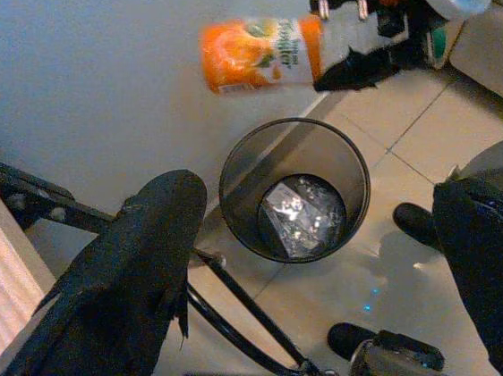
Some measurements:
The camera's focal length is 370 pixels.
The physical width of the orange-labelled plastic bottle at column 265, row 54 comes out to 5.0 centimeters.
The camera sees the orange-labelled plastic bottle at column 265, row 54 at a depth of 25.9 centimeters.
